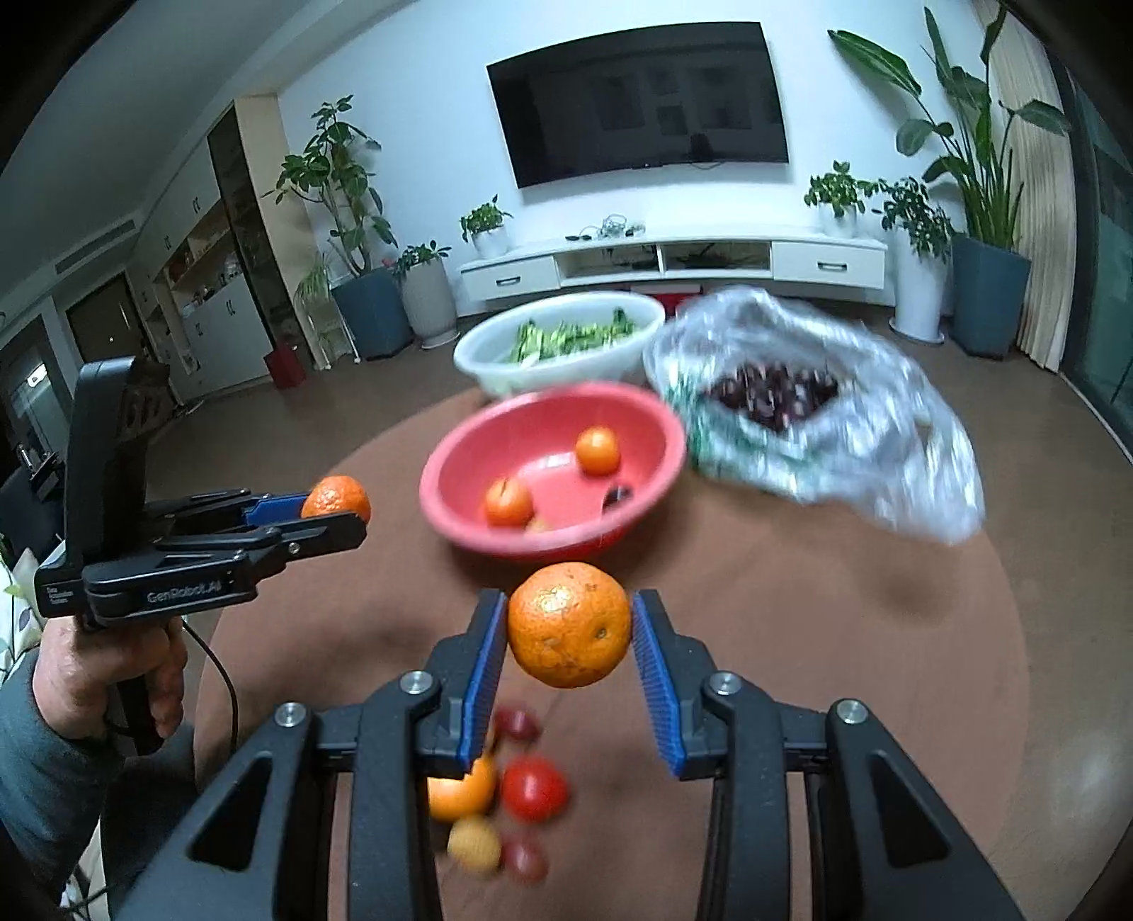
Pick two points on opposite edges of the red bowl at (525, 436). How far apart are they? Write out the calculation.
Real size ≈ 18.5 cm
Edges: (420, 501), (684, 449)
Size in the image = √((684 − 420)² + (501 − 449)²) = 269 px
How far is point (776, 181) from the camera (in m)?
1.47
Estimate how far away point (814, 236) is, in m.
1.38
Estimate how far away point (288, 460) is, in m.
1.70
